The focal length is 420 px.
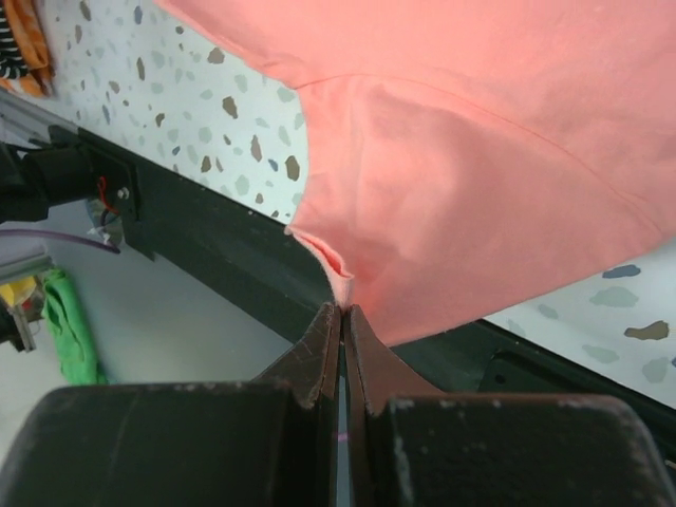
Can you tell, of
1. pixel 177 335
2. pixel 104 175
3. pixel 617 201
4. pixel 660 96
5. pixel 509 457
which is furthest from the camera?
pixel 177 335

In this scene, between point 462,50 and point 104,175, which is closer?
point 462,50

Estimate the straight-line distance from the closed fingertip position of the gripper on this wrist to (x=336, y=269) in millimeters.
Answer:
15

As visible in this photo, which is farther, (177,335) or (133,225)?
(177,335)

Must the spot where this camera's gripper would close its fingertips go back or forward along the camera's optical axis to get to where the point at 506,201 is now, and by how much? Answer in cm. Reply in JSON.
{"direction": "forward", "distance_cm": 7.0}

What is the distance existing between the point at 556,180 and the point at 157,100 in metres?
0.356

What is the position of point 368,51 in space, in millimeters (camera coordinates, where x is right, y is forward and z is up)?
(13, 244, 123)

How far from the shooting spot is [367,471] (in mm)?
57

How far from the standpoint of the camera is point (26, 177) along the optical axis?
0.431m

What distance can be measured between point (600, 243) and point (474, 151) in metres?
0.077

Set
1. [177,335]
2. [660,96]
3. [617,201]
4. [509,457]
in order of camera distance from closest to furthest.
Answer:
[509,457], [660,96], [617,201], [177,335]

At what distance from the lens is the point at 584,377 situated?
235 mm

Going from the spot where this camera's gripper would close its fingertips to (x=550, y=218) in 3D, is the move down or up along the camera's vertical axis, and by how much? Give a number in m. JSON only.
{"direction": "up", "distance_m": 0.039}

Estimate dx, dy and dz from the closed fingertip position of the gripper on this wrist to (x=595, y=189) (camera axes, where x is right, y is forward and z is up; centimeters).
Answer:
(11.8, 4.4, 5.1)

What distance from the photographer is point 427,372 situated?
0.301 meters

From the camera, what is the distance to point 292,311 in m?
0.373

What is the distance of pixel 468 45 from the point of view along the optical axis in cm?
20.7

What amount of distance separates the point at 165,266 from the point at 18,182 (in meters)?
0.165

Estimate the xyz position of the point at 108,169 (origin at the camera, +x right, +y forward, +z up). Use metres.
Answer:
(-0.276, 0.477, 0.105)

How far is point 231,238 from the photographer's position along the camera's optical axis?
0.391 metres

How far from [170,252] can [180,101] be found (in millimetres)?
177

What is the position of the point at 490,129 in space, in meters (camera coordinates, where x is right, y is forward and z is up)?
(0.074, 0.211, 0.067)

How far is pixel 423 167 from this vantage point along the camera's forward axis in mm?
239

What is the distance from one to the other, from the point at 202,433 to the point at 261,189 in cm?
32.8

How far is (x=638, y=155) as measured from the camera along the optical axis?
180 millimetres

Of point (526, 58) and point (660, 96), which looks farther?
point (526, 58)

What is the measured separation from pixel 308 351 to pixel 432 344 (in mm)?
210
